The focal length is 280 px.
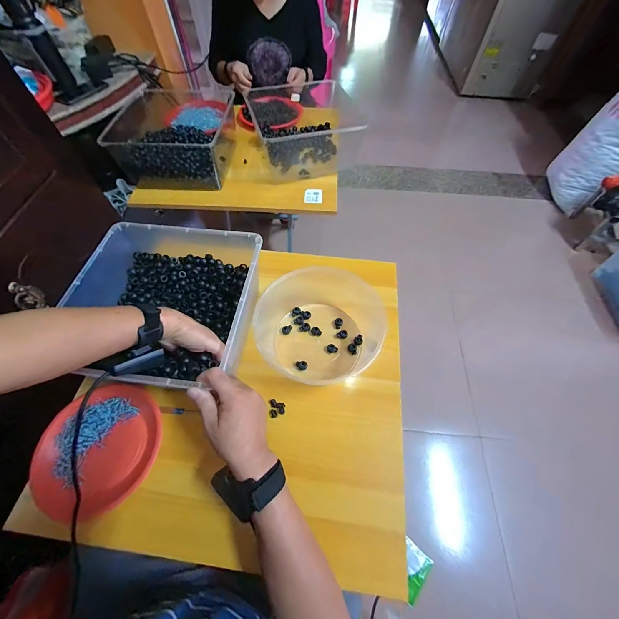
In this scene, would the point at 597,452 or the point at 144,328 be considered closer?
the point at 144,328

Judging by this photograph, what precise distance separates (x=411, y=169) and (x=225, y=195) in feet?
4.111

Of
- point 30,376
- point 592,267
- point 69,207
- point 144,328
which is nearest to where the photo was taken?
point 30,376

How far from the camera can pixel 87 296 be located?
50.5 centimetres

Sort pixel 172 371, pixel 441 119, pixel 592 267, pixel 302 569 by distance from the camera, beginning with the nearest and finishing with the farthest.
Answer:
pixel 302 569, pixel 172 371, pixel 592 267, pixel 441 119

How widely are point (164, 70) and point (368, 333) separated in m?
1.398

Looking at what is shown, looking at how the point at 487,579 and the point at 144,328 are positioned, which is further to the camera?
the point at 487,579

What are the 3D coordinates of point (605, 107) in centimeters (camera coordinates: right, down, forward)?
(124.4, -84.7, 116.9)

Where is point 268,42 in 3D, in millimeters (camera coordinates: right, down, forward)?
(-149, -977, 1020)

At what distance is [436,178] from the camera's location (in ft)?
5.199

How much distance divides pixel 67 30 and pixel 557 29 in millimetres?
2491

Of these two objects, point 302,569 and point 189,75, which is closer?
point 302,569

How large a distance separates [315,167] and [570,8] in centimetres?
202.2

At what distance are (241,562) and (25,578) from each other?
57.1 cm

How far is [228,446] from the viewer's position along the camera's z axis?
1.118 feet

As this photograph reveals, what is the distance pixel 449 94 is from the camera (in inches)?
82.58

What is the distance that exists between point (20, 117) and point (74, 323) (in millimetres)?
508

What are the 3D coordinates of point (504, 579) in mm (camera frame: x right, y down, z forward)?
(512, 710, 733)

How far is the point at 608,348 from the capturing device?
1161mm

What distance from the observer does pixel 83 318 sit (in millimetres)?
305

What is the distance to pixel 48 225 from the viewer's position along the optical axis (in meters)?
0.597

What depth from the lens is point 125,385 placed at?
0.521 meters

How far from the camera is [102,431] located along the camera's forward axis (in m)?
0.472
